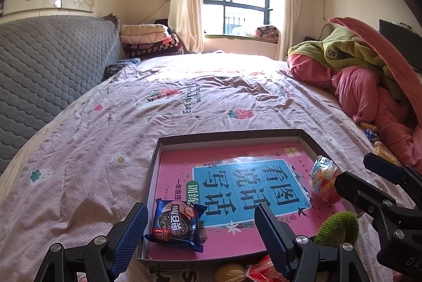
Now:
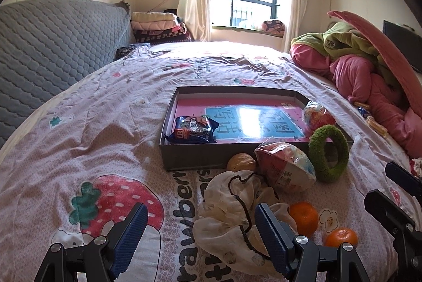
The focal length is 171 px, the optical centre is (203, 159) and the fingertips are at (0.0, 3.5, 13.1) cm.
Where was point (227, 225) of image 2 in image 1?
out of view
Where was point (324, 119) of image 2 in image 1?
[336, 190]
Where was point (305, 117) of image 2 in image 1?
[314, 183]
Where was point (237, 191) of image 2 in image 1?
out of view
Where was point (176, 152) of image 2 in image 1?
[156, 264]
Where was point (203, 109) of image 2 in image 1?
[190, 171]
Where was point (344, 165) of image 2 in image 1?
[354, 242]
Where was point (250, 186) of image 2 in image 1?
out of view
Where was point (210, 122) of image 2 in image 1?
[196, 211]
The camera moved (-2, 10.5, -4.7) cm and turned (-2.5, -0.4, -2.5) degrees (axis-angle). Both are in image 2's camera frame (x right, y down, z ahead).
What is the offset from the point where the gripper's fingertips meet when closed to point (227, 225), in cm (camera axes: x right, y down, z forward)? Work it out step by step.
In image 1: out of view, so can't triangulate
Estimated depth ≈ 12.2 cm
Right of the camera ≈ 1.9 cm
Down from the camera ≈ 4.9 cm
Offset = (right, down, depth) - fingertips = (1.9, 4.9, 12.2) - (0.0, 3.5, 13.1) = (1.9, 1.4, -0.9) cm
Between the fingers? maybe
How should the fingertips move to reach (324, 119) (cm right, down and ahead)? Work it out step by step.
In image 1: (336, 190)
Lens distortion: too large to triangulate
Estimated depth ≈ 22.4 cm
Right of the camera ≈ 20.0 cm
Down from the camera ≈ -6.5 cm
Offset = (right, down, depth) - fingertips = (20.0, -6.5, 22.4) - (0.0, 3.5, 13.1) = (20.0, -10.0, 9.3) cm
Between the fingers? no
